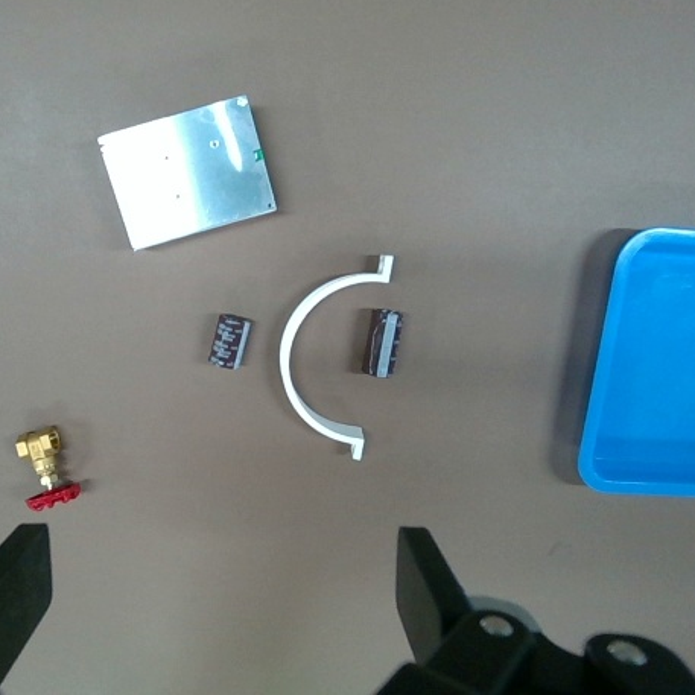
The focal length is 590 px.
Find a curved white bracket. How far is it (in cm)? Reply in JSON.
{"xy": [352, 435], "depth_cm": 57.1}
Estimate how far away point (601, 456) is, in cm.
60.6
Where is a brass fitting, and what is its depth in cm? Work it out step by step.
Position in the image: (40, 444)
Opposite edges: (35, 430), (49, 489)
Span in the image = √((49 - 35)² + (489 - 430)²) = 61 px
Actual span ≈ 6.0 cm
Depth = focal length · actual span / span in the image = 590 · 6.0 / 61 = 58.0 cm
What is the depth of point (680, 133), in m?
0.548
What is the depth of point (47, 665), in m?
0.641
